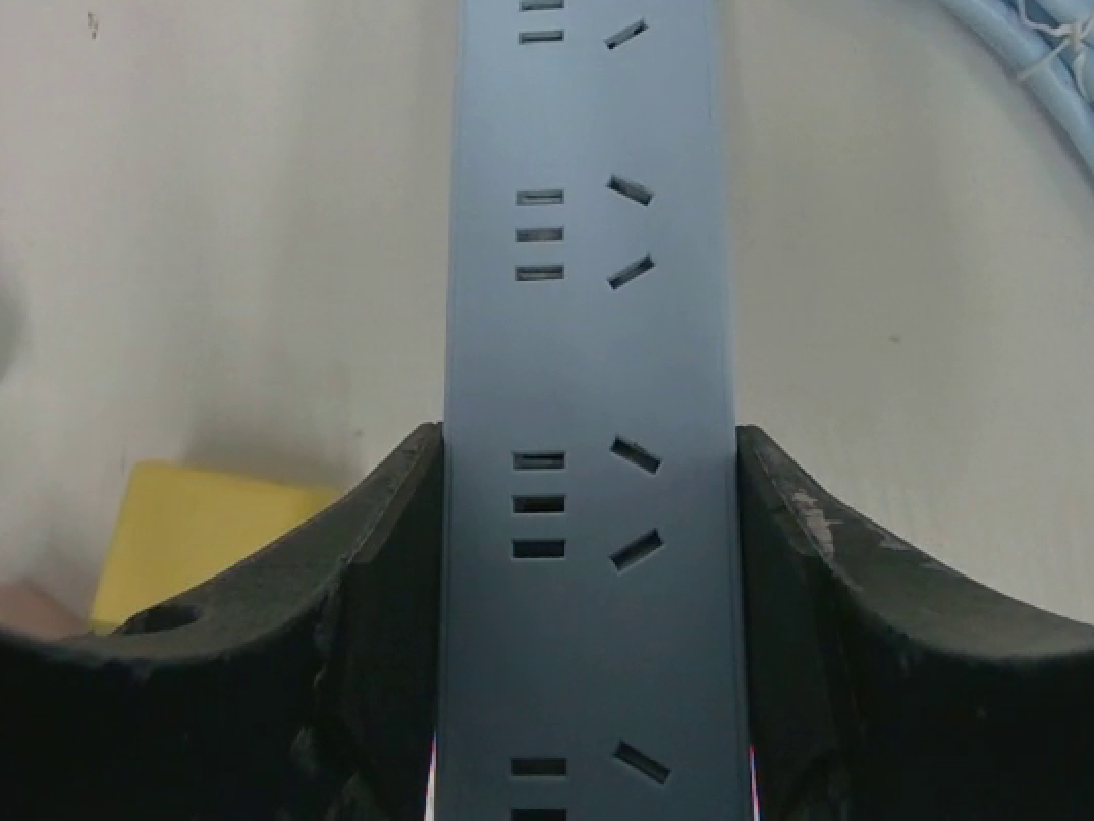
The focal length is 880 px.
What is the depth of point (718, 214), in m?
0.13
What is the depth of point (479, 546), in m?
0.13
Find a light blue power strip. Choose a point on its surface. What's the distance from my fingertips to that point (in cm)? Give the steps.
Where the fingertips would meet: pixel (595, 445), depth ≈ 14.9 cm
Light blue power strip: pixel (589, 728), depth ≈ 12.0 cm
Forward = object depth − fingertip depth = 12.0 − 14.9 = -2.9 cm
Right of the fingertips ≈ 0.0 cm
Down from the fingertips ≈ 3.5 cm
Total distance = √(forward² + right² + down²) = √((-2.9)² + 0.0² + 3.5²) = 4.5 cm
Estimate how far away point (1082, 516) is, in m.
0.20
